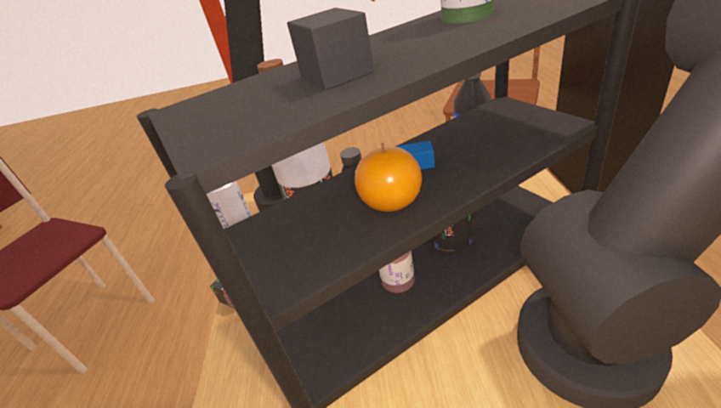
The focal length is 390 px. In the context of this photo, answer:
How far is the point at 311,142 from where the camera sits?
0.902 ft

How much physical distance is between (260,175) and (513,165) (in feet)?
1.43

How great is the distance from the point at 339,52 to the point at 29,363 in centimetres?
221.4

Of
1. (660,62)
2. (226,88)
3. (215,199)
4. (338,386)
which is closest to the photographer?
(226,88)

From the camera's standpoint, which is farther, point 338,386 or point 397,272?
point 397,272

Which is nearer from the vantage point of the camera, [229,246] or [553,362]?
[229,246]

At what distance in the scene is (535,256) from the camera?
1.239 ft

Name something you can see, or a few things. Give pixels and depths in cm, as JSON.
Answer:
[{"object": "block", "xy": [332, 47], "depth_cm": 30.5}]

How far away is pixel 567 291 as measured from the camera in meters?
0.33

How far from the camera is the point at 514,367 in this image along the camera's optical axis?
427 millimetres

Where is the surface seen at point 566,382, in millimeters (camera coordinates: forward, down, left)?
(373, 170, -197)

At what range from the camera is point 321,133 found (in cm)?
27.6

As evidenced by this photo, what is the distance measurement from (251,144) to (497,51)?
222 mm

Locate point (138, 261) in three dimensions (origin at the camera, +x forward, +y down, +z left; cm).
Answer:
(220.6, 32.3, 125.2)

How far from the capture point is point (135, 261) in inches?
87.01

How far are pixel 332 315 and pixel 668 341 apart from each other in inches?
13.64

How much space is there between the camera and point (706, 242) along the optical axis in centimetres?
29.2

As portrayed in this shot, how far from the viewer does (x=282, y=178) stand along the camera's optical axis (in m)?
0.51
